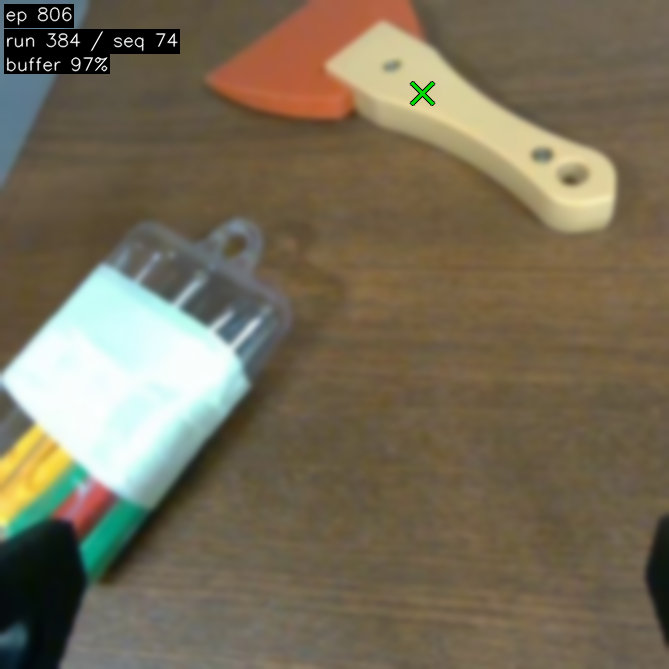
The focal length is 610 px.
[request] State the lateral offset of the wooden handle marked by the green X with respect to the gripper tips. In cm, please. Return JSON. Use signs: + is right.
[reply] {"right_cm": 2}
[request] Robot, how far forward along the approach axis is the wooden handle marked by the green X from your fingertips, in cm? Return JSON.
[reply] {"value_cm": 17}
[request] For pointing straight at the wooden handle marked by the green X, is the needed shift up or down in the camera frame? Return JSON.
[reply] {"value": "up"}
